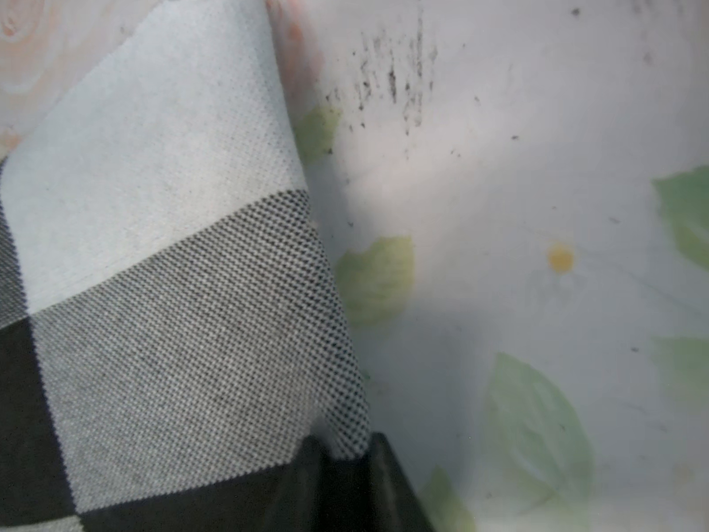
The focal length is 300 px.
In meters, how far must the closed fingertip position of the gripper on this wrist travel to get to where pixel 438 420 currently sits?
0.036

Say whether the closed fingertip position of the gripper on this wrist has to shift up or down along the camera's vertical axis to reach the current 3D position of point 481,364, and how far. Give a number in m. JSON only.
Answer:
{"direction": "up", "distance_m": 0.022}

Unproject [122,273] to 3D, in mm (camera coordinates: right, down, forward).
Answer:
(-87, 3, 106)

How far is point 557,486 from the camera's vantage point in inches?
3.90

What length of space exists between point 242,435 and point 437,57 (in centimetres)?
13.6

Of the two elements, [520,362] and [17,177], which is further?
[17,177]

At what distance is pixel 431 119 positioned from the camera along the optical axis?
0.110 metres

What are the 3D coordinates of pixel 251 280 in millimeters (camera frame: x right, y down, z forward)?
(-32, 4, 92)

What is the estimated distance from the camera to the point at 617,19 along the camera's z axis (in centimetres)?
10.0

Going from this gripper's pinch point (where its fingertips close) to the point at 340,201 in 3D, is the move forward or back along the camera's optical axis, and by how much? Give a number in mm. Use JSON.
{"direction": "forward", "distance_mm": 22}

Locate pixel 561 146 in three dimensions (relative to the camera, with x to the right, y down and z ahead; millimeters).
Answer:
(67, -36, 102)

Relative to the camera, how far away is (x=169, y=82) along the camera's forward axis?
0.105 m

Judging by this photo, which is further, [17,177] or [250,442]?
[17,177]

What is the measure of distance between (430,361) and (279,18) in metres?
0.138

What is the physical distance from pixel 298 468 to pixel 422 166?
97 mm

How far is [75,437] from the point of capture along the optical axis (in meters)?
0.110

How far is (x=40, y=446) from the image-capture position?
0.376 ft

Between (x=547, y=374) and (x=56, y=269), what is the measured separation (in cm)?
18.9

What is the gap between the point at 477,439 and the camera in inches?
4.05

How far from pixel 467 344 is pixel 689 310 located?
63 millimetres

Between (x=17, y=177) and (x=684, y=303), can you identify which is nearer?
(x=684, y=303)

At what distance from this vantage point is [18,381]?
0.118 meters

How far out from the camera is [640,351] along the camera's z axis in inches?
3.79

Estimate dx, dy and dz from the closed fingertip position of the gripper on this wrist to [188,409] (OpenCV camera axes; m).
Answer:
(-0.051, -0.008, 0.003)

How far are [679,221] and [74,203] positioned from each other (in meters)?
0.211
